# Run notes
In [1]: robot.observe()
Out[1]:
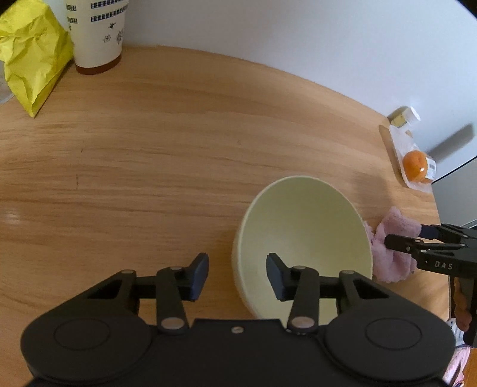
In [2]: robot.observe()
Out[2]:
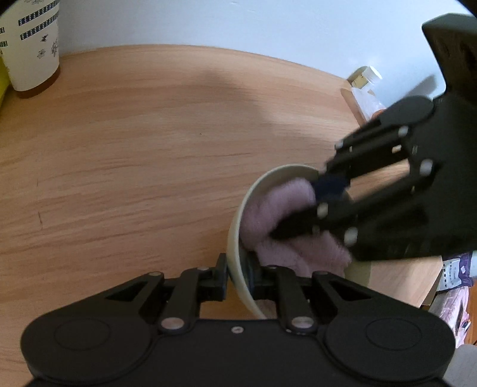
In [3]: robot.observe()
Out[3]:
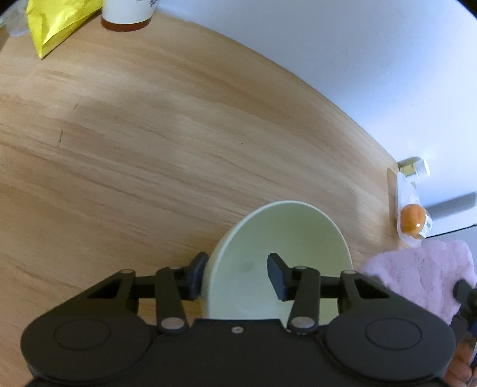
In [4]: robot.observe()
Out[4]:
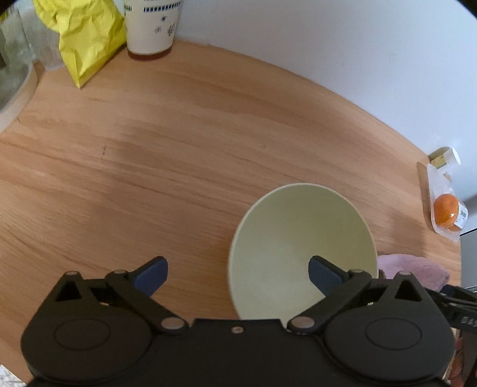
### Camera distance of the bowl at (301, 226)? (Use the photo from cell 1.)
0.178m.

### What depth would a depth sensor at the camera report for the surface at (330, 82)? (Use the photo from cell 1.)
0.329m.

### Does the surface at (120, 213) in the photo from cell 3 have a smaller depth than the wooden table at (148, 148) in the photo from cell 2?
Yes.

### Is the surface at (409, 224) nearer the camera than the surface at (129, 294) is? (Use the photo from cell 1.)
No.

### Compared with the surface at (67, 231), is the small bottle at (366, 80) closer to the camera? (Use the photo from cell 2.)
No.

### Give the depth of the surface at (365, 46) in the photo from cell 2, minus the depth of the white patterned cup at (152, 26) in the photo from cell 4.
0.120m.

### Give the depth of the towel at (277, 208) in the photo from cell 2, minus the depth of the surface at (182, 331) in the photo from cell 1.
0.086m.

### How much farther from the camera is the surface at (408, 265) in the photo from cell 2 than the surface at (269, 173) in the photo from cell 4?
0.060m.

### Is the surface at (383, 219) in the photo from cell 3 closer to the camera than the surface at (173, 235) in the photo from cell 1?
No.

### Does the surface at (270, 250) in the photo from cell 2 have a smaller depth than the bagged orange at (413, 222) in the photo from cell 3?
Yes.

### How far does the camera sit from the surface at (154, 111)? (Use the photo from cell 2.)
0.195m.

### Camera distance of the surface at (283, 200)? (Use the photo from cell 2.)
0.140m.

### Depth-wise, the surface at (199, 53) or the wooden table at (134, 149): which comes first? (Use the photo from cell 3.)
The wooden table at (134, 149).

